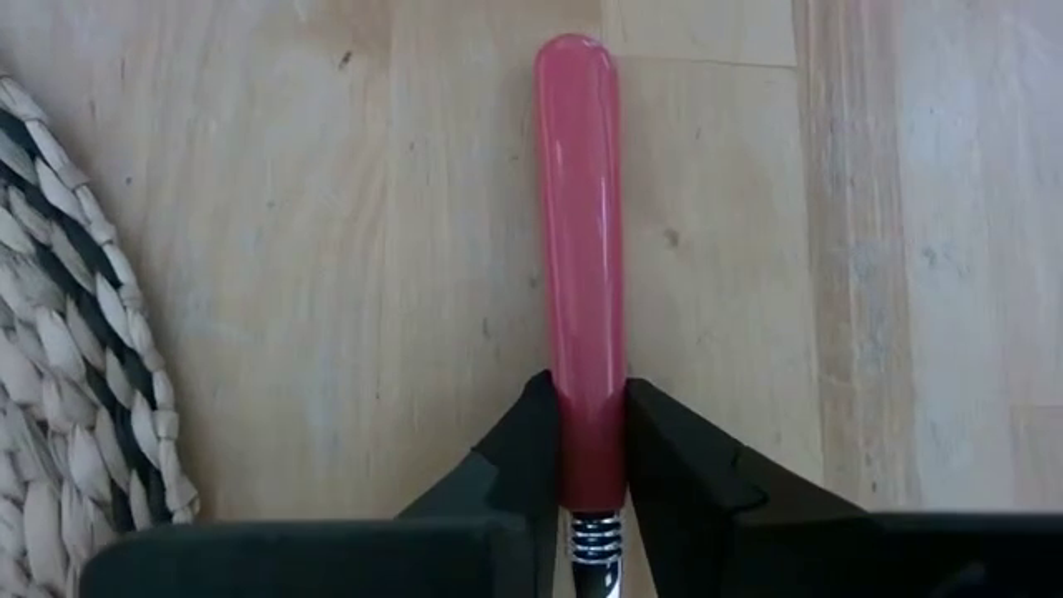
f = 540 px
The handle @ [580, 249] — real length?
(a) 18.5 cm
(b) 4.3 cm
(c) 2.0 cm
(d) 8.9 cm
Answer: (d)
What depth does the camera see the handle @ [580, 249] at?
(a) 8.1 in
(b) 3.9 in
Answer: (b)
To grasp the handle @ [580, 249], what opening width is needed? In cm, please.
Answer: 1.3 cm
